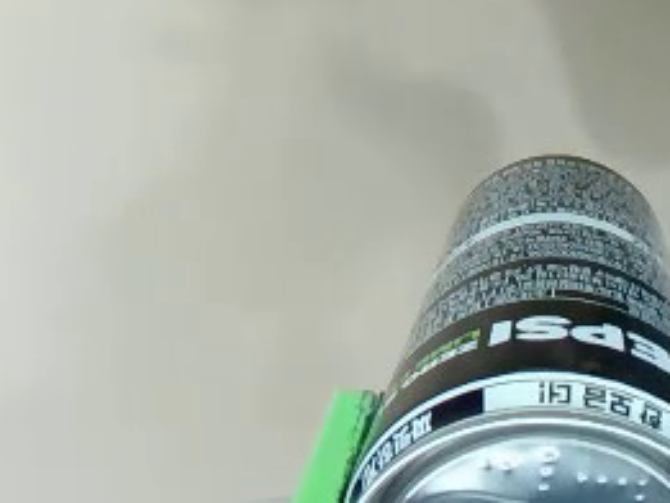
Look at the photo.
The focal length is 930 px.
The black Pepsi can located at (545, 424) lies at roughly 4.2 in from the camera.
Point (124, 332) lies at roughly 18.5 in from the camera.
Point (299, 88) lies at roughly 16.6 in from the camera.
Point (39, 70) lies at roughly 17.2 in from the camera.
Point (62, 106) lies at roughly 17.3 in from the camera.
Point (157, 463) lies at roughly 19.3 in from the camera.
